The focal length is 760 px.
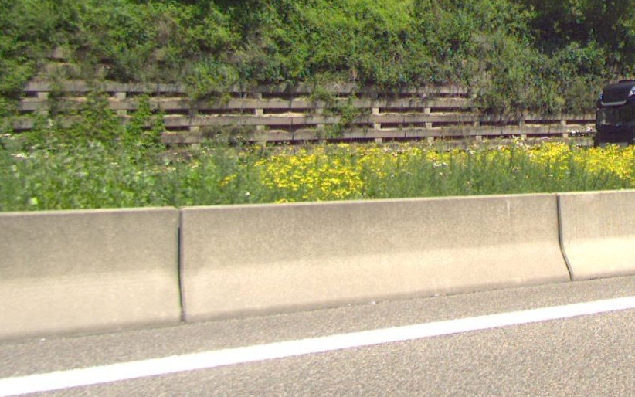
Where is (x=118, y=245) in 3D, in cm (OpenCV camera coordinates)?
(-138, 30, 588)

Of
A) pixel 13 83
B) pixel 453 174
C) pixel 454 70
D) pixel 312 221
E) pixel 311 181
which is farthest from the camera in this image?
pixel 454 70

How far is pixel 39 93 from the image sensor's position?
2735 cm

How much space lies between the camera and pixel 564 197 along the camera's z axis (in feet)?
23.6

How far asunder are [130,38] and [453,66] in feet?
43.5

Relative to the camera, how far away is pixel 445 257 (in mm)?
6765

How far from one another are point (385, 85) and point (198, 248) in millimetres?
26255

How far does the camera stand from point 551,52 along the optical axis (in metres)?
34.4

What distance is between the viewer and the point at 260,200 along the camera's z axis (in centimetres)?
623

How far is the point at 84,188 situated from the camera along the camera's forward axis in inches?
256

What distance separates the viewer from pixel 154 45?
2888 cm

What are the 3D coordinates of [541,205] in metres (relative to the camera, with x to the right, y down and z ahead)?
(2.15, 0.09, 7.14)

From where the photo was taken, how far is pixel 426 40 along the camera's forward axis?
32.4 meters

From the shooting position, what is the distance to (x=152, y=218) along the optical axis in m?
5.98

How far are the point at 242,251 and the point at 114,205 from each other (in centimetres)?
109

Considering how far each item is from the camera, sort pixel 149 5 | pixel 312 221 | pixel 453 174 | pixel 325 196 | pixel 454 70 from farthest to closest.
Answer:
pixel 454 70 → pixel 149 5 → pixel 453 174 → pixel 325 196 → pixel 312 221

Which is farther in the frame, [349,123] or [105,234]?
[349,123]

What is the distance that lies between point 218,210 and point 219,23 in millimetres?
24426

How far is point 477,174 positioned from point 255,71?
22726 mm

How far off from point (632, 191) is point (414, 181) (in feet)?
7.80

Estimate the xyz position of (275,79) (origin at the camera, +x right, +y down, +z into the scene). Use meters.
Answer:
(-1.55, -4.39, 29.94)

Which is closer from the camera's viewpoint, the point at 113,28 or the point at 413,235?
the point at 413,235

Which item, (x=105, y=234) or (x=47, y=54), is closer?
(x=105, y=234)
